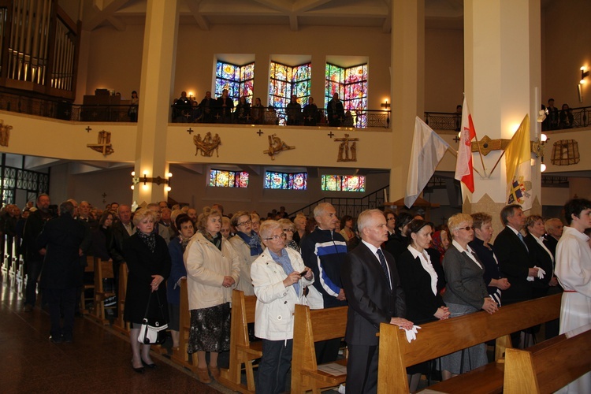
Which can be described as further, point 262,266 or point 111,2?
point 111,2

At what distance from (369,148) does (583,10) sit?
26.9 feet

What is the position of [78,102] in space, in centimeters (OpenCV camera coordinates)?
(-802, -351, 1794)

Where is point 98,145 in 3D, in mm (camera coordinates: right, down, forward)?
(-5675, -1484, 13961)

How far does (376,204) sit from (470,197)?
11058mm

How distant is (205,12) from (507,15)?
40.5ft

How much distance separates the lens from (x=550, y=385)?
2.53 metres

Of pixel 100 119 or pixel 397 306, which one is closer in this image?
pixel 397 306

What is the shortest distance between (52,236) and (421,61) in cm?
1060

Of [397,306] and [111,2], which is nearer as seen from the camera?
[397,306]

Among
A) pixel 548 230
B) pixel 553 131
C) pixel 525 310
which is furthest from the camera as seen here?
pixel 553 131

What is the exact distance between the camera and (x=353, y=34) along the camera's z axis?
18.2 m

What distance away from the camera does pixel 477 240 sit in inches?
181

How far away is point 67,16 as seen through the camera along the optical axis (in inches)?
621

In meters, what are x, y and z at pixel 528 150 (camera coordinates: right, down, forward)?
(3.23, -0.64, 6.75)

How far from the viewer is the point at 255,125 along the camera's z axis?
13.7 metres

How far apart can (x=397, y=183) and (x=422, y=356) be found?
10.3 metres

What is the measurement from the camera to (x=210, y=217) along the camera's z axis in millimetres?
4590

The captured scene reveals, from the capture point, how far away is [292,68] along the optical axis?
19312mm

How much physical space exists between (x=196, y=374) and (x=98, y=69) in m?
16.3

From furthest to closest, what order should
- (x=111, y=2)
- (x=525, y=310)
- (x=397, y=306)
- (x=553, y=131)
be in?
(x=111, y=2) > (x=553, y=131) > (x=525, y=310) > (x=397, y=306)

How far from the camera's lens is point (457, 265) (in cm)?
379

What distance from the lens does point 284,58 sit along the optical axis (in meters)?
18.7
